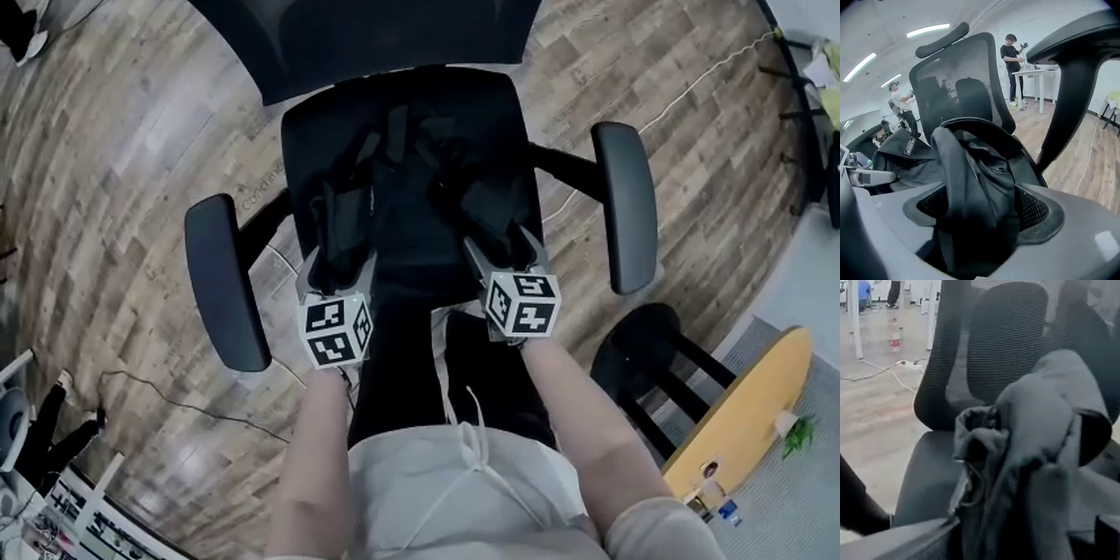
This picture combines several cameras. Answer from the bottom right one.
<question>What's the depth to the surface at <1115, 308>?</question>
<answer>Looks like 325 millimetres.</answer>
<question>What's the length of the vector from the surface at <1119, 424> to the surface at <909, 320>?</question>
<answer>That's roughly 3585 millimetres.</answer>
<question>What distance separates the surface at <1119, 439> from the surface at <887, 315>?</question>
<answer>My estimate is 4239 millimetres.</answer>
